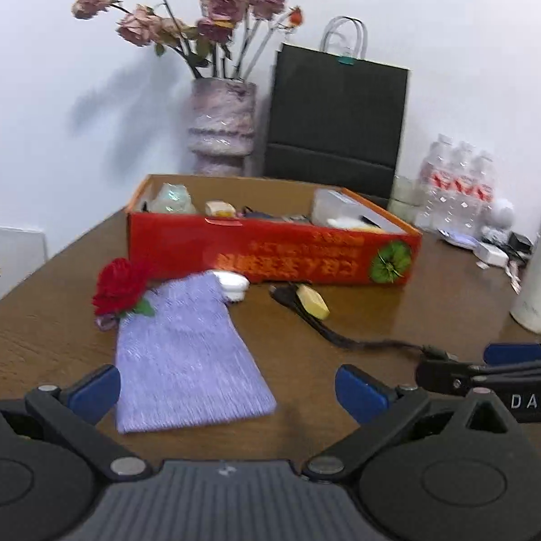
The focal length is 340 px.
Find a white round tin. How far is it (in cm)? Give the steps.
Location: (232, 285)
Edges: (225, 270), (243, 300)
Apparent size = √((243 − 225)² + (300 − 270)²) = 35 px
True size ≈ 3.3 cm
Depth = focal length × true size ÷ apparent size = 340 × 3.3 ÷ 35 = 32.1 cm
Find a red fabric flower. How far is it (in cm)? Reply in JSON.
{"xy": [120, 282], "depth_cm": 26.3}
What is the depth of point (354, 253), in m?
0.343
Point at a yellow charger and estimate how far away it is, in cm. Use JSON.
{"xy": [314, 301], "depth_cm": 29.6}
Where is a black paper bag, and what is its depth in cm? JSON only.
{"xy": [336, 121], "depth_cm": 54.5}
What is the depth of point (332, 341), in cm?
27.2
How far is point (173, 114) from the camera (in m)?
0.676
